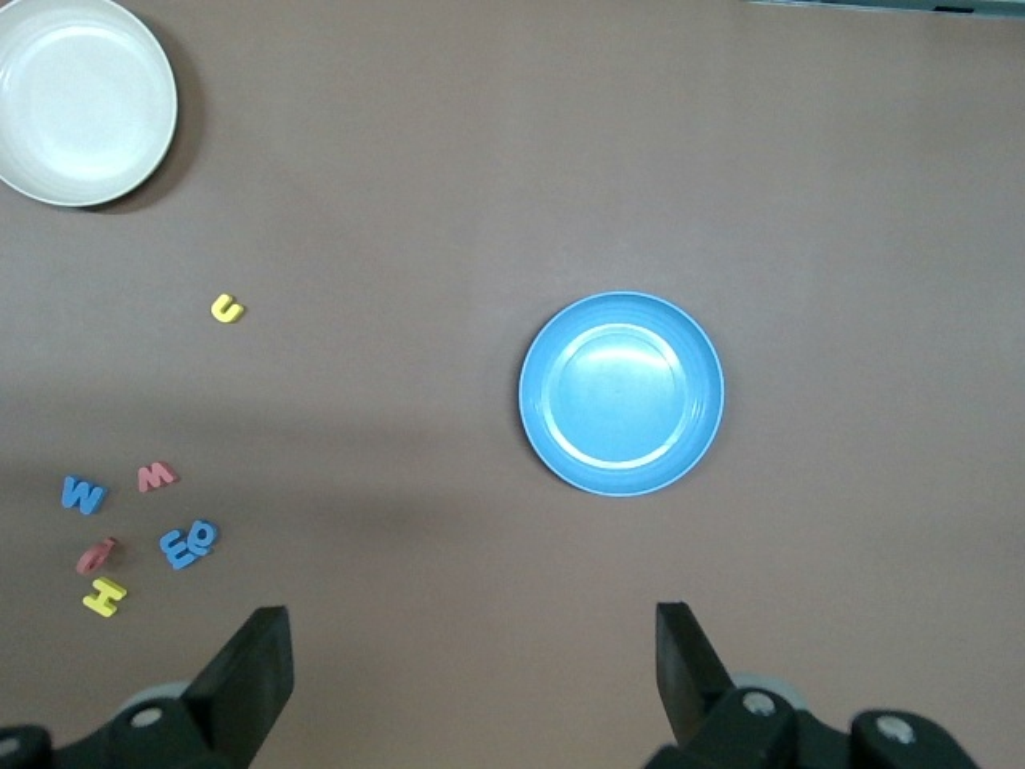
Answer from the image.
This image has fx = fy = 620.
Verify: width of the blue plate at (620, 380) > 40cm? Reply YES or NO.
NO

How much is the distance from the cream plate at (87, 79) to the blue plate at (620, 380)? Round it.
59cm

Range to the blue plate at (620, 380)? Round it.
61cm

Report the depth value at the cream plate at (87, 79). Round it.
59cm

